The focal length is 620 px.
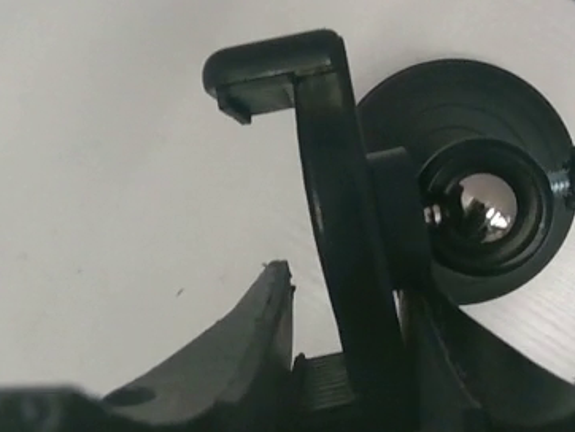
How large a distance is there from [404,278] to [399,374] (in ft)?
0.06

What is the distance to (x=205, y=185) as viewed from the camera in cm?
30.4

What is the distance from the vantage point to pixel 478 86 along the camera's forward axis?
0.859 feet

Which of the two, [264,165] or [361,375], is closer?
[361,375]

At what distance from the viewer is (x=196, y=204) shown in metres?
0.31

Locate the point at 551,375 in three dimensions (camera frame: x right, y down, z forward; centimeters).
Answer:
(3.4, 2.1, 7.8)

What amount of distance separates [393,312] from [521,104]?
0.18 meters

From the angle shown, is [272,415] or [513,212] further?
[513,212]

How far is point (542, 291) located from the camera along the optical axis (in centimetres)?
27.6

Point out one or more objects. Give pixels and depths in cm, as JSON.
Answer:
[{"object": "black phone stand", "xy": [332, 175], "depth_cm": 11.4}]

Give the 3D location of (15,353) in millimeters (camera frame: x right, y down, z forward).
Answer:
(-139, 71, 336)

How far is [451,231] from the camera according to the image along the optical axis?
0.17 m

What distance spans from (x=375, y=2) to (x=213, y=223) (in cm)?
12.9

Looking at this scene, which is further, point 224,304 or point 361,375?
point 224,304

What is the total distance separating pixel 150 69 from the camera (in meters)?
0.30

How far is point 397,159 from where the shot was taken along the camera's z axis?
4.80 inches

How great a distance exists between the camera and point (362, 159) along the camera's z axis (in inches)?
4.52

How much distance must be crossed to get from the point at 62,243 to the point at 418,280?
24.5 cm
